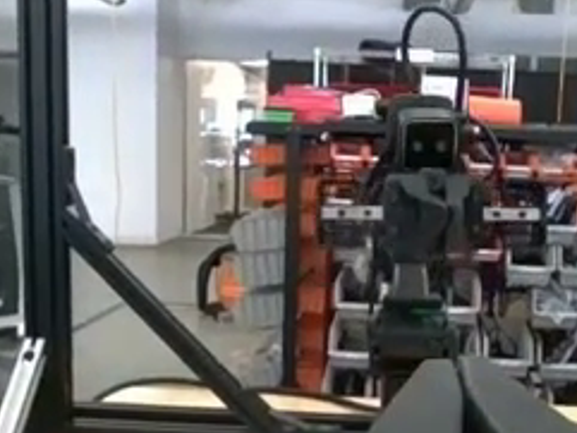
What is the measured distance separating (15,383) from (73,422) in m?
0.082

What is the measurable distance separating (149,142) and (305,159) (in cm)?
276.1

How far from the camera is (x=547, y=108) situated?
11.955 ft

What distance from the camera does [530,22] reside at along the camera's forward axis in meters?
4.719

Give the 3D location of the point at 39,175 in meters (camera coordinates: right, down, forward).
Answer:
(-0.231, -0.037, 0.761)

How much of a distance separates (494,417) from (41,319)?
2.459 feet

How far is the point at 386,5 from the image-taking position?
5003 millimetres

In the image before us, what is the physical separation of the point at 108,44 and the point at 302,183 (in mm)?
3048

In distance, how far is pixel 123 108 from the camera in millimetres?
5200

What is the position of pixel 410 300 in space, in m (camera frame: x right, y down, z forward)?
(0.119, 0.081, 0.735)

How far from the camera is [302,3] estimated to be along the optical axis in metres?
5.071

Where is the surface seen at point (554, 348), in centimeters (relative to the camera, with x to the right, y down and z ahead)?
(81.2, 40.2, 226.6)

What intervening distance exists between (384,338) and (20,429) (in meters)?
0.348

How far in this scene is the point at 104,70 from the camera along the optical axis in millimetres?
5224

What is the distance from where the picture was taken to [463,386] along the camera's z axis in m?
0.090

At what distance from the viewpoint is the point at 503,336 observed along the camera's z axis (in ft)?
7.528

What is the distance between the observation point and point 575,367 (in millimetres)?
2217

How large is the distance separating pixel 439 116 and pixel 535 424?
0.547 metres
